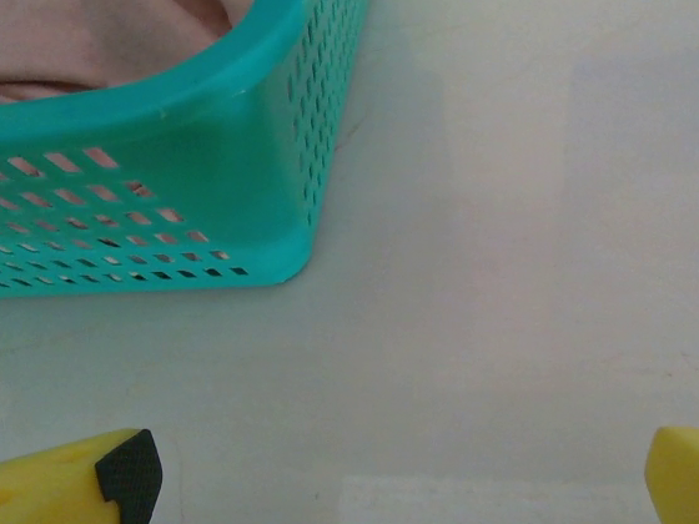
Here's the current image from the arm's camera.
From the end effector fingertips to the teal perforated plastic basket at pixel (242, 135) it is 7.7cm.
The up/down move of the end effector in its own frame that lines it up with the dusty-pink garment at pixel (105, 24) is 7.6cm up.
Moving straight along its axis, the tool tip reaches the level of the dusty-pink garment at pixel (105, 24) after 10.7cm.
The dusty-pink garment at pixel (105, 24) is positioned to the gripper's left.
